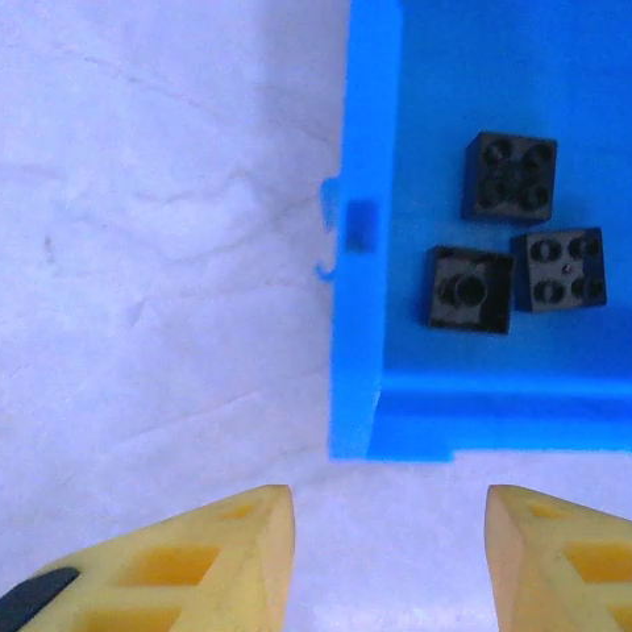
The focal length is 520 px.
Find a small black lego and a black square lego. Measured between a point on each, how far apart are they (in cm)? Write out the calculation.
Small black lego: at (564, 273), depth ≈ 20.5 cm
Black square lego: at (473, 279), depth ≈ 19.8 cm
Offset across the image ≈ 3.7 cm
Depth offset = 20.5 - 19.8 = 0.7 cm
Straight-line distance = √(offset across the image² + depth offset²) = √(3.7² + 0.7²) = 3.8 cm
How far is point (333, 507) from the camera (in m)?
0.22
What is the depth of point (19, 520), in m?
0.21
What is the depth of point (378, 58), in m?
0.11
